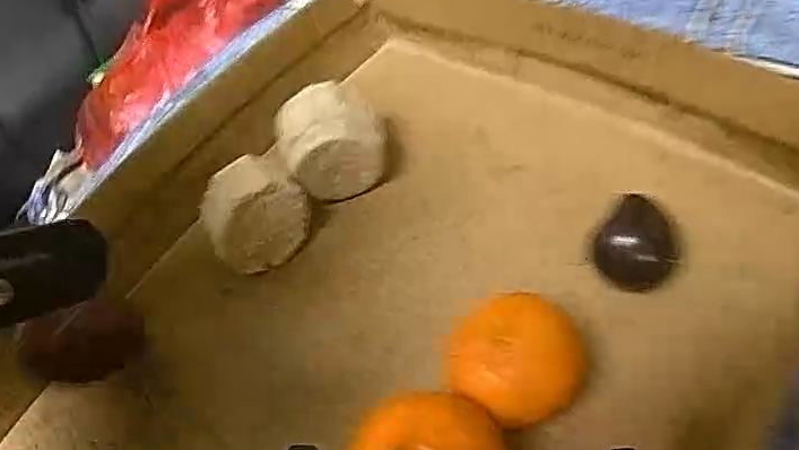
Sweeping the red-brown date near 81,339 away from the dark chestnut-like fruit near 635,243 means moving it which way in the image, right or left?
left
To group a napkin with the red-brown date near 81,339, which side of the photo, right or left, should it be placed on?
left
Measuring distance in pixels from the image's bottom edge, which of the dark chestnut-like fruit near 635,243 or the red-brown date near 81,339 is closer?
the red-brown date
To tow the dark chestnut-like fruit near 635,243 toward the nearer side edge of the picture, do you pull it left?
no
